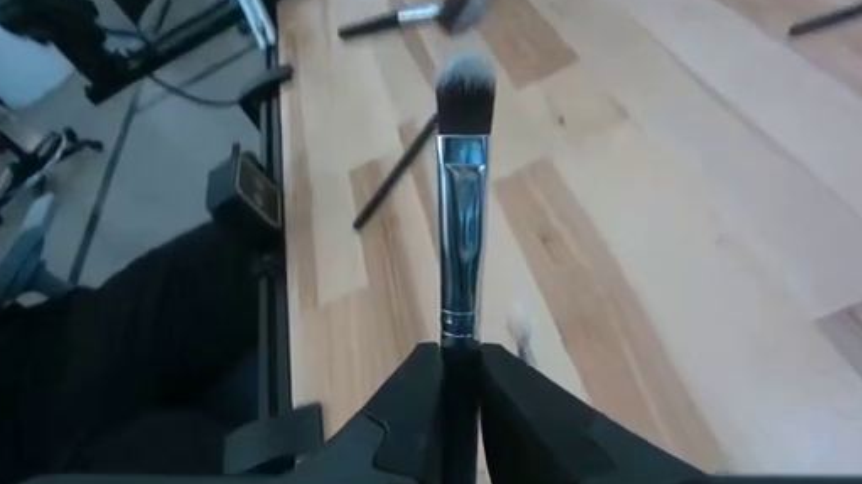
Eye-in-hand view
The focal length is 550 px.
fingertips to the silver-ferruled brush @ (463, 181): 36 millimetres.
